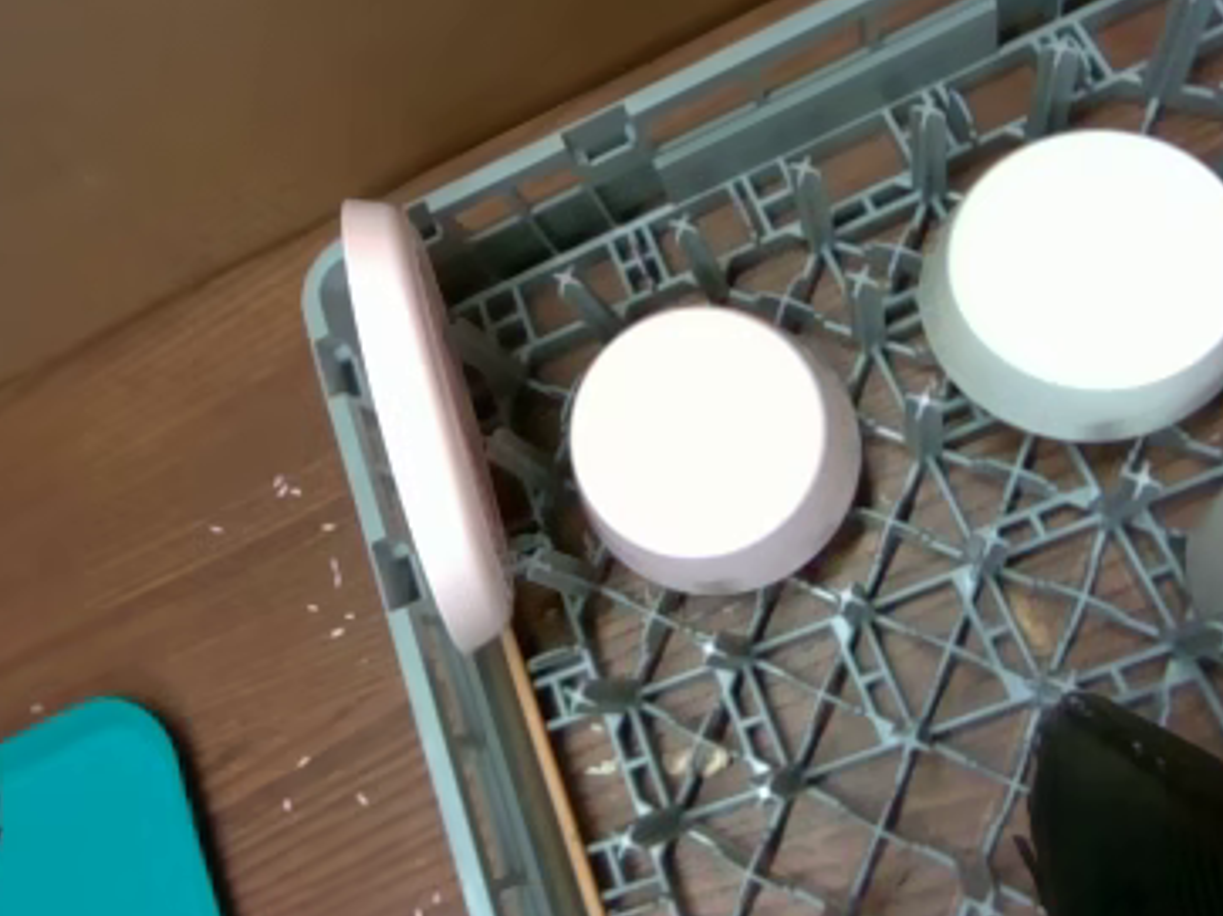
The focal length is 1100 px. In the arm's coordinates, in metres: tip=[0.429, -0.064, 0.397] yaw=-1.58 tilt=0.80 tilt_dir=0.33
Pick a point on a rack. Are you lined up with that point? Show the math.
Rack: at (788, 728)
Where the gripper would land if lowered straight down: (821, 710)
Offset right in the picture ≈ -0.014 m
Offset up in the picture ≈ -0.007 m
Picture right, in the arm's axes = (cos(yaw), sin(yaw)) = (cos(-1.58), sin(-1.58)) = (-0.009, -1.000)
Picture up, in the arm's axes = (-sin(yaw), cos(yaw)) = (1.000, -0.009)
Move = offset right × picture right + offset up × picture up = -0.014 × (-0.009, -1.000) + (-0.007) × (1.000, -0.009) = (-0.007, 0.014) m
Target = tip + move = (0.429, -0.064) + (-0.007, 0.014) = (0.422, -0.050) m
Distance to move = √((-0.007)² + 0.014²) = 0.016 m
Lined up (within 0.02 m)? 0.016 < 0.02, so yes
